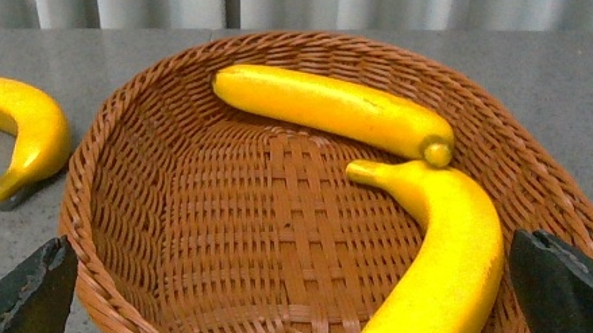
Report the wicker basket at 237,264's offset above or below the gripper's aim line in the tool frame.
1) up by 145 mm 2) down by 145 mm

2

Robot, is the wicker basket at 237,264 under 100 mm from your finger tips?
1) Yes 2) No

2

